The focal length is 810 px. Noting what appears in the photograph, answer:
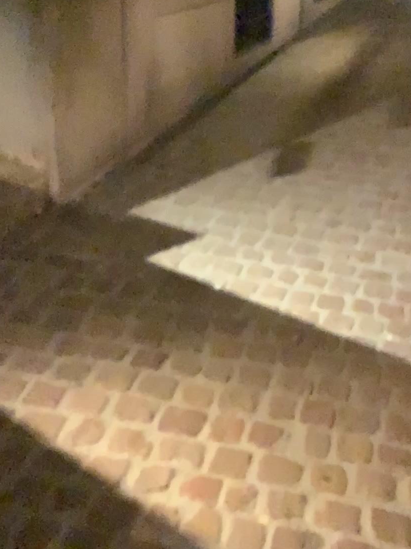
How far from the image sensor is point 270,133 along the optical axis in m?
3.76

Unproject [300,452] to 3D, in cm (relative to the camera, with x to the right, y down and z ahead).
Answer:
(22, 41, 184)

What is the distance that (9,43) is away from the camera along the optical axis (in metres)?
2.88

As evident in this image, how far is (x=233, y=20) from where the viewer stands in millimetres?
4557

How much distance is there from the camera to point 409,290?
2472mm

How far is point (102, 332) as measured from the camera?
2.25m

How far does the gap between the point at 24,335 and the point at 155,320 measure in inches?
14.3

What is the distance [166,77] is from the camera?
3.75 m

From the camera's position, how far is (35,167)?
301cm

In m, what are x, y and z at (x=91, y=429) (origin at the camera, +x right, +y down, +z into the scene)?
(-0.26, 0.36, 1.88)

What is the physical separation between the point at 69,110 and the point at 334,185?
3.51 ft

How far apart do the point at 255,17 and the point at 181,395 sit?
134 inches

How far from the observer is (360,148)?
3.60 meters

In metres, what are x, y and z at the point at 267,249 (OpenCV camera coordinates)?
(0.21, -0.08, 2.71)

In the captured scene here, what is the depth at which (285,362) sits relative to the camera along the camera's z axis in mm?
2139

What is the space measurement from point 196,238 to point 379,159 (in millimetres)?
1119
